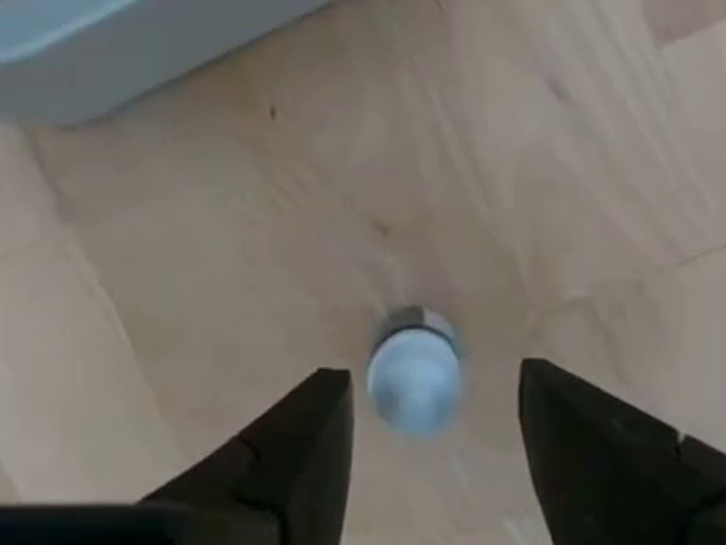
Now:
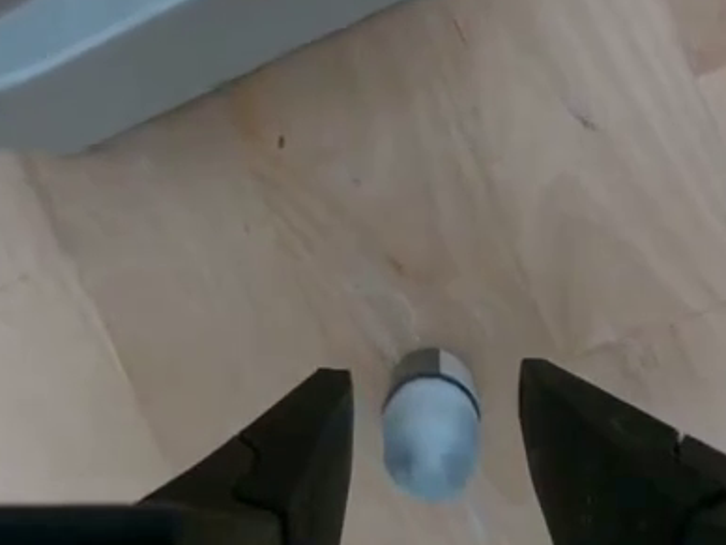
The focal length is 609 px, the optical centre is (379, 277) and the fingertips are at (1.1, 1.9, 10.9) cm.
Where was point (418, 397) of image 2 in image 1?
[404, 346]
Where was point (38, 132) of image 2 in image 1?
[42, 104]
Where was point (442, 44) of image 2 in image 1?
[424, 18]
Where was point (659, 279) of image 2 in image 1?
[627, 238]
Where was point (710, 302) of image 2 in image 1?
[674, 258]
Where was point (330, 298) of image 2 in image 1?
[320, 259]
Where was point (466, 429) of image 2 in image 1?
[449, 375]
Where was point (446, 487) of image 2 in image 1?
[432, 425]
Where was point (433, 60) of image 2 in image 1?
[416, 34]
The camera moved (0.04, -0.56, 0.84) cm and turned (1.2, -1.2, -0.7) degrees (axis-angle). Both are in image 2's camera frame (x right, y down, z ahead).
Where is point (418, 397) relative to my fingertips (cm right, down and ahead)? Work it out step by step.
Match in image 1: (404, 346)
Lens distortion: small
With the camera's turn undone = (404, 346) rotated by (-1.2, 1.2, 0.7) degrees = (416, 359)
Parallax in y = 359 − 397 = -38 px
Pixels from centre = 359 − 277 = 82 px
Depth = (focal length × move down − pixels from centre × move ahead) ÷ parallax = (609 × (-0.56) − 82 × 0.84) ÷ (-38) = (-341.04 − 68.88) ÷ (-38) = -409.92 ÷ (-38) = 10.8 cm
Right of the camera = (x − centre x) × depth ÷ focal length = (418 − 379) × 10.8 ÷ 609 = 0.7 cm
Down from the camera = (y − centre y) × depth ÷ focal length = (397 − 277) × 10.8 ÷ 609 = 2.1 cm
Offset = (right, down, depth) − fingertips = (0.7, 2.1, 10.8) − (1.1, 1.9, 10.9) = (-0.4, 0.2, -0.1) cm
If I closed now, would that point be between the fingertips? yes
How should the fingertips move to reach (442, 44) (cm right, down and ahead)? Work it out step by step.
Match in image 1: (424, 18)
Lens distortion: small
With the camera's turn undone = (424, 18) rotated by (-1.2, 1.2, 0.7) degrees = (439, 33)
Parallax in y = 33 − 44 = -11 px
Pixels from centre = 33 − 277 = -244 px
Depth = (focal length × move down − pixels from centre × move ahead) ÷ parallax = (609 × (-0.56) − (-244) × 0.84) ÷ (-11) = (-341.04 − (-204.96)) ÷ (-11) = -136.08 ÷ (-11) = 12.4 cm
Right of the camera = (x − centre x) × depth ÷ focal length = (442 − 379) × 12.4 ÷ 609 = 1.3 cm
Down from the camera = (y − centre y) × depth ÷ focal length = (44 − 277) × 12.4 ÷ 609 = -4.7 cm
Offset = (right, down, depth) − fingertips = (1.3, -4.7, 12.4) − (1.1, 1.9, 10.9) = (0.2, -6.6, 1.5) cm
If I closed now, would that point be between the fingertips? no
